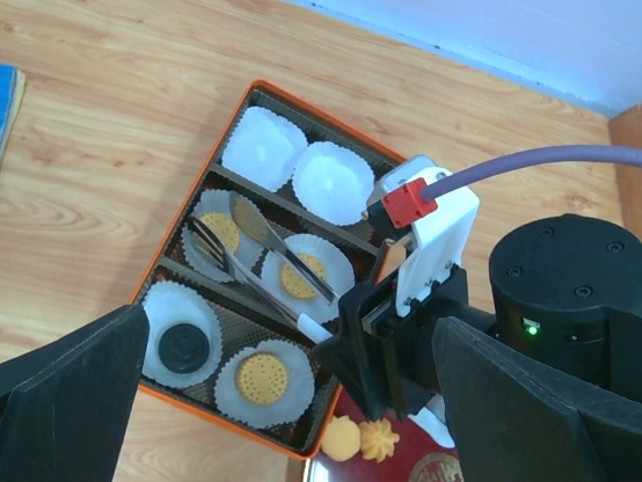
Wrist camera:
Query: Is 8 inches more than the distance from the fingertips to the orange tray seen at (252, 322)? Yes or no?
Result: No
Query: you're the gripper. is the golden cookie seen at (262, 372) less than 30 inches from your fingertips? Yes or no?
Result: Yes
